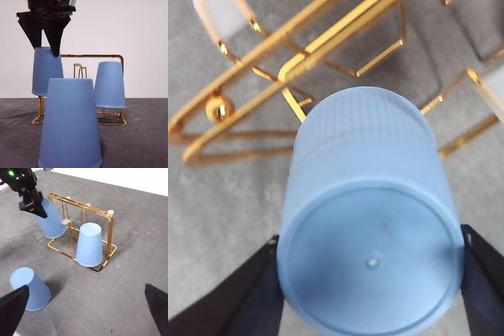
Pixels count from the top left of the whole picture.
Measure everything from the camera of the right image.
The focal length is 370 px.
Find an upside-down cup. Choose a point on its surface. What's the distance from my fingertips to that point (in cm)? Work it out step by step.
Where the fingertips would meet: pixel (376, 242), depth ~ 12.3 cm
Upside-down cup: pixel (371, 255), depth ~ 10.8 cm
Ahead = object depth - fingertip depth = 10.8 - 12.3 = -1.5 cm
Right of the fingertips ~ -0.1 cm
Down from the fingertips ~ 0.0 cm
Total distance = sqrt(ahead**2 + right**2 + down**2) = sqrt((-1.5)**2 + (-0.1)**2 + 0.0**2) = 1.5 cm
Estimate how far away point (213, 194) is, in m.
0.32
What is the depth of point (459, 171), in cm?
28.6
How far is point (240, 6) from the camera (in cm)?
15.2
